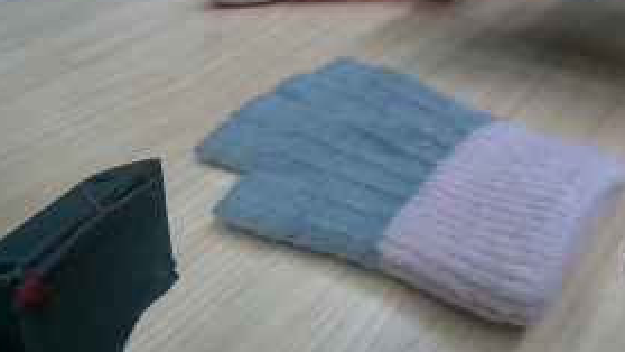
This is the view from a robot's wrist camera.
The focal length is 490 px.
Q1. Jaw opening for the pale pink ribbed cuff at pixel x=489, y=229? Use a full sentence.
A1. To fit around the pale pink ribbed cuff at pixel x=489, y=229, the fingers should spread 5.2 centimetres.

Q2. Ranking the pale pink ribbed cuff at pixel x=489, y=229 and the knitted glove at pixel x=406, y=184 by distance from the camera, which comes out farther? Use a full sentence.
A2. As for the pale pink ribbed cuff at pixel x=489, y=229 and the knitted glove at pixel x=406, y=184, the farther away is the knitted glove.

